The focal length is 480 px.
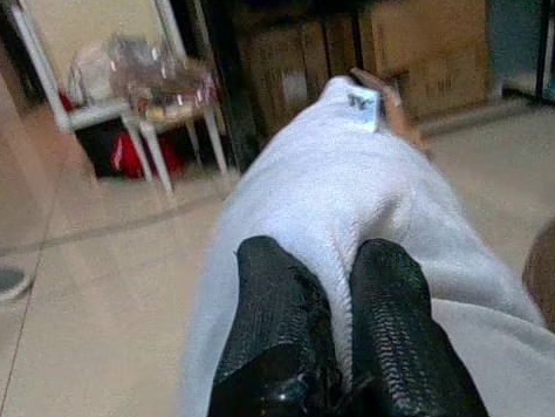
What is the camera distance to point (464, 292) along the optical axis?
4.90 inches

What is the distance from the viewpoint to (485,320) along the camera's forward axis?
0.382ft

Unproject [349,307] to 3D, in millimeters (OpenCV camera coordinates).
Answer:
(11, 16, 74)

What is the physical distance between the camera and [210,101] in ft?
4.81

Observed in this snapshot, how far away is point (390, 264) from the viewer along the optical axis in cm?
7.9

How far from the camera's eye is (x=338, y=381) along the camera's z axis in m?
0.07

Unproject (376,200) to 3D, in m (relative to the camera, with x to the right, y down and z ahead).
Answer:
(0.023, -0.002, 0.109)

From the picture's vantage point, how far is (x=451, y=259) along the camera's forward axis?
128mm

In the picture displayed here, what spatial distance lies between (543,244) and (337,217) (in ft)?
1.20

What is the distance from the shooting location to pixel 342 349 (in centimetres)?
6.9

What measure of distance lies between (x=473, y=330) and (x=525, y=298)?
0.165 ft

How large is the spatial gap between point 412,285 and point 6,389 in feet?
3.47

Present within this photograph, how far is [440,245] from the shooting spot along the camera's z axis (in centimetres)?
12.8

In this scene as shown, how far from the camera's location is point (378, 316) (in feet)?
0.22

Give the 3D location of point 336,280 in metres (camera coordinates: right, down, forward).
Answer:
(0.010, 0.012, 0.078)
